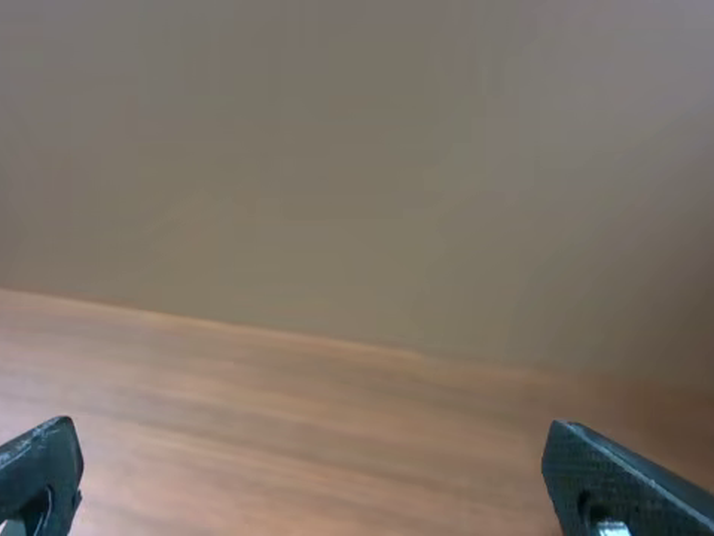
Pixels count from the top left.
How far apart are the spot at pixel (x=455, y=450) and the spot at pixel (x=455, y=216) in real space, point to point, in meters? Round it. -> It's about 0.25 m.
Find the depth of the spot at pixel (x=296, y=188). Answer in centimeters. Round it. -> Looks like 58 cm.
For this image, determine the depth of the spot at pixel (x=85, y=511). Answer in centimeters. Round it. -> The depth is 36 cm.
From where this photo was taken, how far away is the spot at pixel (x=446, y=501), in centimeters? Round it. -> Close to 40 cm.
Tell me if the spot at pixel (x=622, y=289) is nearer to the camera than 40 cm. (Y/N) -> N
